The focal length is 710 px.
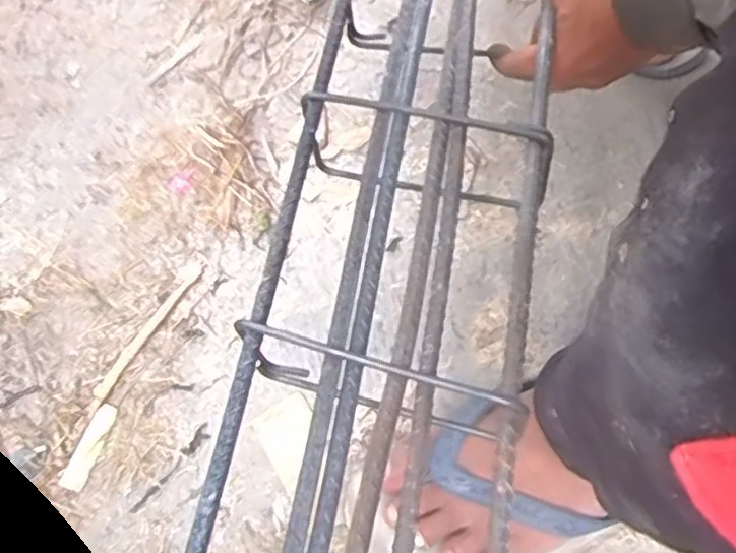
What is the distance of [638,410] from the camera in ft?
0.372

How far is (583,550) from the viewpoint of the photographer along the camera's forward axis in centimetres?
47.7

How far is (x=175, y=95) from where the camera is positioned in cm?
66.3

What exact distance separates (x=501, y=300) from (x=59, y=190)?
39.0 centimetres

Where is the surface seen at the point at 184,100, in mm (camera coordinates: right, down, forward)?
(-170, -164, 659)

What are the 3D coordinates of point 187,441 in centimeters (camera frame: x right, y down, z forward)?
(-13.1, 12.0, 51.6)

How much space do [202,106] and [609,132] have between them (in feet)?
1.221

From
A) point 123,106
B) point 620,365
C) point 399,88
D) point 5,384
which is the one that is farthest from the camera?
point 123,106

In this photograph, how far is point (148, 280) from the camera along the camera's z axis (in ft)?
1.877

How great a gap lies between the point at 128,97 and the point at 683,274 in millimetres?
648

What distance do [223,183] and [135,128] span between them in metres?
0.107

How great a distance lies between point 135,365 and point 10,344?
0.105 meters

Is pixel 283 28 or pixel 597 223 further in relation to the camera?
pixel 283 28

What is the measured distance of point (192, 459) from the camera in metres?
0.513

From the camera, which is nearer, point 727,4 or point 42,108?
point 727,4

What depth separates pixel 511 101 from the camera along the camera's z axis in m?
0.646

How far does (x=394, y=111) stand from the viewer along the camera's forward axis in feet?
1.273

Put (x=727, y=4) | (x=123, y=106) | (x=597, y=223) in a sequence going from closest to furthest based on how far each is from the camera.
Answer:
(x=727, y=4), (x=597, y=223), (x=123, y=106)

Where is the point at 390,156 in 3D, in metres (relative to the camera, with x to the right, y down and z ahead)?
(0.012, -0.065, 0.386)

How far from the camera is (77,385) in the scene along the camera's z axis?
0.530 meters

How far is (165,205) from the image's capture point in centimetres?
60.4

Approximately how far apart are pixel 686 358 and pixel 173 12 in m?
0.712

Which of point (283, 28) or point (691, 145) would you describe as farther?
point (283, 28)
